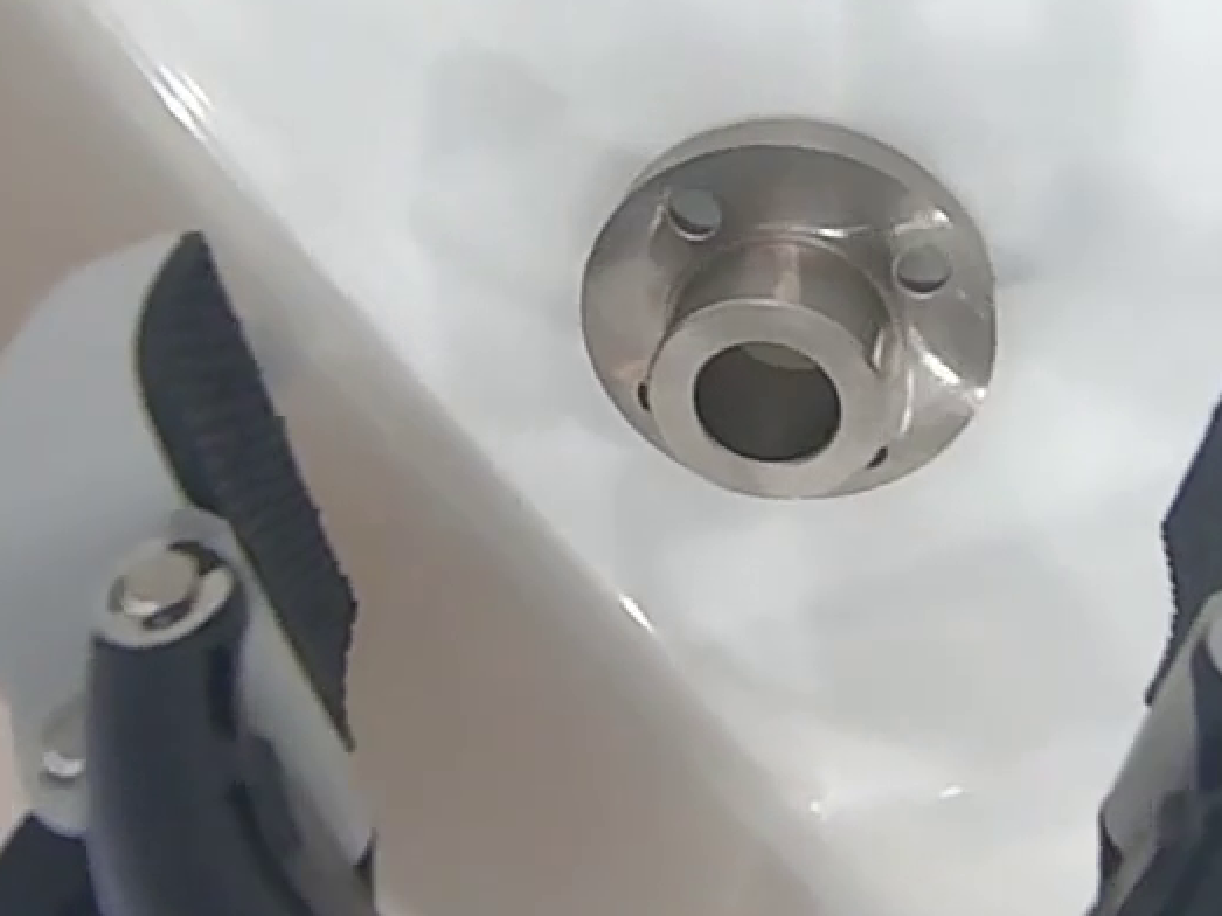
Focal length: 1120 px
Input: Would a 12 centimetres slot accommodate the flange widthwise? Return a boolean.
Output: true
